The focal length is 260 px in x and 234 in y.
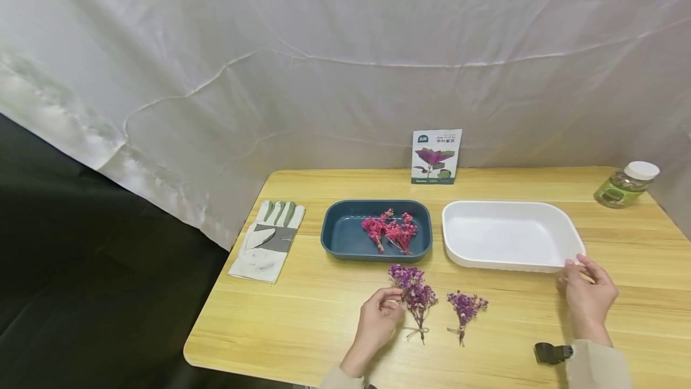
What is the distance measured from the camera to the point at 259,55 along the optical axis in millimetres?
544

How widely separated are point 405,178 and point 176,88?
0.61 meters

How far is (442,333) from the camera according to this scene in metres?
0.48

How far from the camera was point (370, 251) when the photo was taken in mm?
617

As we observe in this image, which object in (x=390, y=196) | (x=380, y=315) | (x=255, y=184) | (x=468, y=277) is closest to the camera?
(x=380, y=315)

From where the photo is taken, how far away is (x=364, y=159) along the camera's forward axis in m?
0.81

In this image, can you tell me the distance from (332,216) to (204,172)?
0.33 metres

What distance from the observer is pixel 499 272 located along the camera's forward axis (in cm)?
54.6

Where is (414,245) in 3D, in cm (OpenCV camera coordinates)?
(16.7, 13.3, 61.2)

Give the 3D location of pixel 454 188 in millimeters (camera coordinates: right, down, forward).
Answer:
(313, -18, 729)

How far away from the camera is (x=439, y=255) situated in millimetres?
585

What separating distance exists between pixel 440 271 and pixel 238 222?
1.785 ft

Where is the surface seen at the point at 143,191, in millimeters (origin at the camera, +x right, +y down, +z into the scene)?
(-348, -7, 444)

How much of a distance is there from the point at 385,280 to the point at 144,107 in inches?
23.65

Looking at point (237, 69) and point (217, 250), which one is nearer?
point (237, 69)

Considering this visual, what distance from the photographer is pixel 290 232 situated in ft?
2.28

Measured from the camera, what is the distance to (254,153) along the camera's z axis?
0.75 metres

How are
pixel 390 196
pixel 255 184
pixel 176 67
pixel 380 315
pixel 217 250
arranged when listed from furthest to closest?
pixel 255 184, pixel 390 196, pixel 217 250, pixel 176 67, pixel 380 315

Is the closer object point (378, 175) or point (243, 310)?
point (243, 310)

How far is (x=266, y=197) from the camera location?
2.609 feet

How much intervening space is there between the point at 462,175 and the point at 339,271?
0.47m

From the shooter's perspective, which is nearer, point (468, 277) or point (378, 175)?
point (468, 277)

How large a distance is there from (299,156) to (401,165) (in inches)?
12.97
